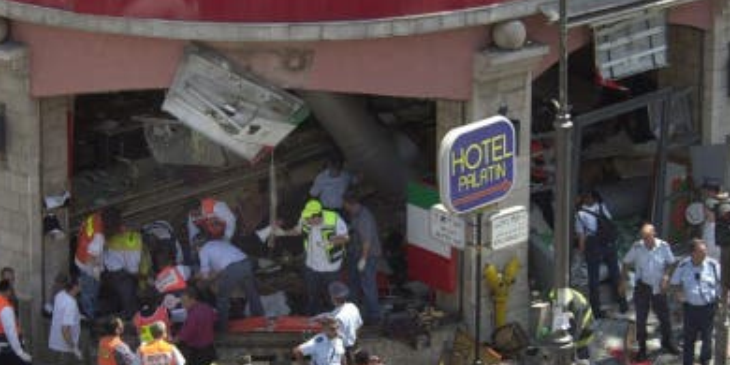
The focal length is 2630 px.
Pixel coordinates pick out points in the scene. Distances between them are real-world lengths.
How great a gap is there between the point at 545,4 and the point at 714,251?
3958 mm

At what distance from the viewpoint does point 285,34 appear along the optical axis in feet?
97.1

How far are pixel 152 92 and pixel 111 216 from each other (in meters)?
3.28

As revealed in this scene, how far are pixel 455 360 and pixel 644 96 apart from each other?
4.75m

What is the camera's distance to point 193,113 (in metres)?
30.3

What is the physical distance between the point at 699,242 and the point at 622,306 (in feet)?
8.52

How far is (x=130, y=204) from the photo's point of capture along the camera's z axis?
32.2 meters

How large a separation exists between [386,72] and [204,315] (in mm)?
3541

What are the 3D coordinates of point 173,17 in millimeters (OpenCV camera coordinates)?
(-2168, -1862, 29651)

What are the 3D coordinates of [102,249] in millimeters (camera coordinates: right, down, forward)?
(-3092, 792, 30824)

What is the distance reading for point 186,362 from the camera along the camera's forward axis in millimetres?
29611

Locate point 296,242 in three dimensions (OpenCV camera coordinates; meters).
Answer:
(-0.84, 0.74, 32.46)

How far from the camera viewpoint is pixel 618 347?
31.6 metres

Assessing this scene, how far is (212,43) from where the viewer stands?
1182 inches

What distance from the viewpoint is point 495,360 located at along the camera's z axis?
30.4 metres

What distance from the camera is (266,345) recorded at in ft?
99.2

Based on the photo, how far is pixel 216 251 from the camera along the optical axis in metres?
30.4

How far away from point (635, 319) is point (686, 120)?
11.3ft
